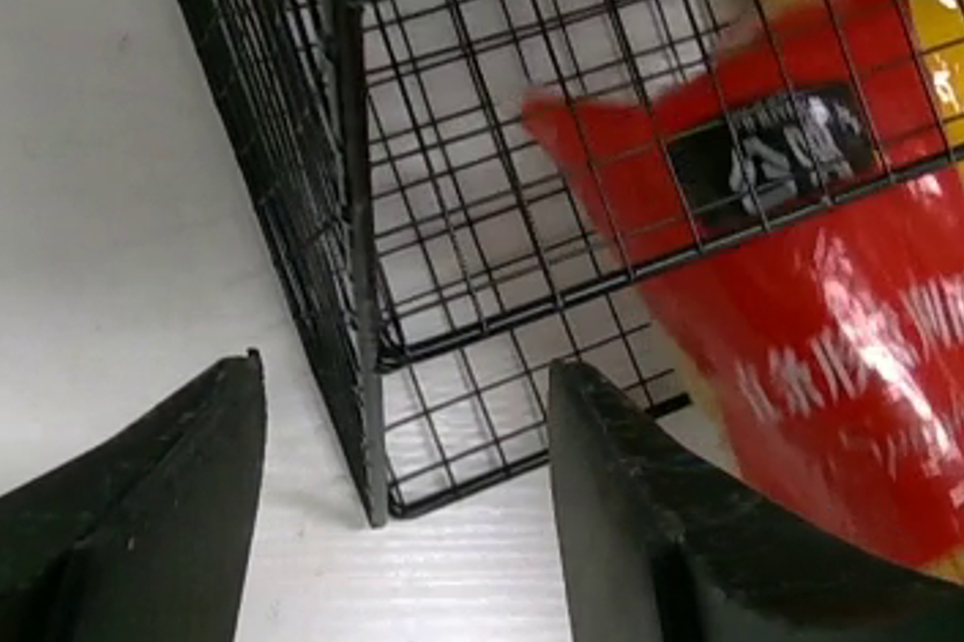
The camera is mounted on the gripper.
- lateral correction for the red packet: right
